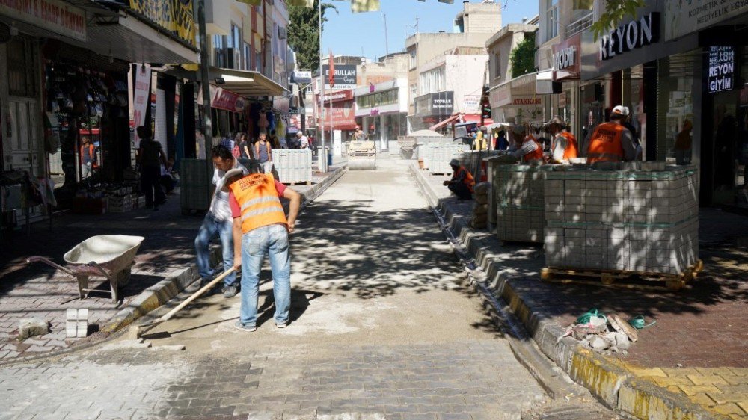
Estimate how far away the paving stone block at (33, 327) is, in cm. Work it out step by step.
Edge pixels: (18, 329), (49, 325)
Real size: about 27.4 cm
Size in the image = sqrt((49 - 18)^2 + (329 - 325)^2) = 31 px
Focal length: about 770 px
Distance = focal length * real size / size in the image = 770 * 27.4 / 31 = 680.6 cm
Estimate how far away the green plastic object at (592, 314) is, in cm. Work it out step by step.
Edge pixels: (574, 322), (606, 320)
Real size: about 25.9 cm
Size in the image = sqrt((606 - 574)^2 + (322 - 320)^2) = 32 px
Distance = focal length * real size / size in the image = 770 * 25.9 / 32 = 623.2 cm
